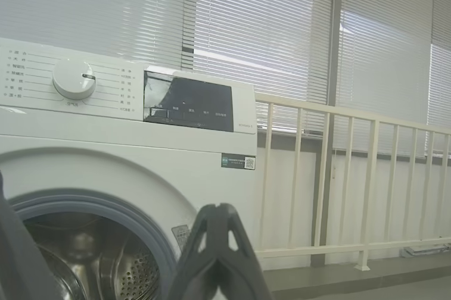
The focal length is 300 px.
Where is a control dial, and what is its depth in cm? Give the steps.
Position in the image: (72, 71)
Edge pixels: (71, 99), (76, 60)
Span in the image = √((76 − 71)² + (99 − 60)²) = 39 px
True span ≈ 5.5 cm
Depth = focal length × true span ÷ span in the image = 300 × 5.5 ÷ 39 = 42.3 cm
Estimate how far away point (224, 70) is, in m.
1.550
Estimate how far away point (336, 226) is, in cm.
172.0
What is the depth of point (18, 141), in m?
0.389
